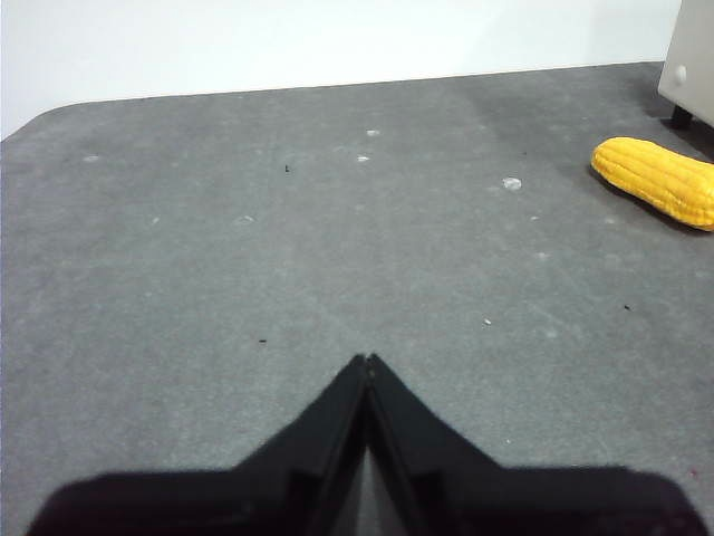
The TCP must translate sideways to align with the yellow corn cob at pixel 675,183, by 21.9 cm right.
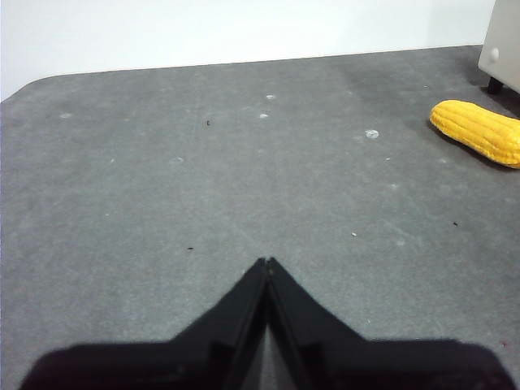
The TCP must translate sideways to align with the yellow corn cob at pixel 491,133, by 21.9 cm right.
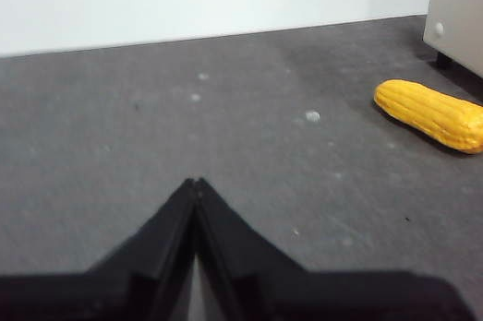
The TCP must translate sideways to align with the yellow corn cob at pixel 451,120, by 22.6 cm right.
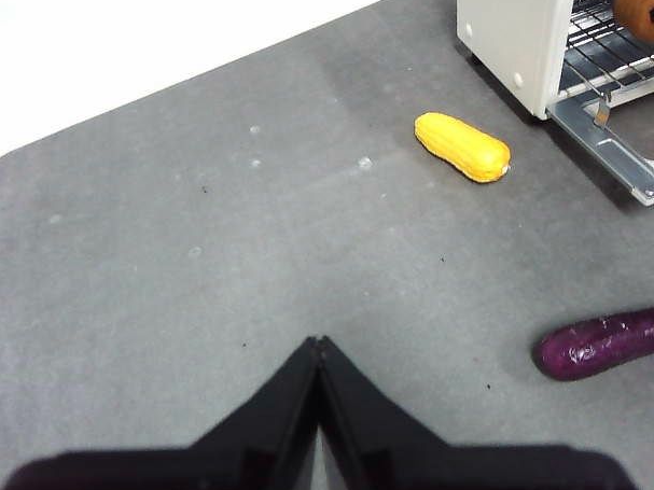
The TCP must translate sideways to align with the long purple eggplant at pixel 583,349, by 20.1 cm right.
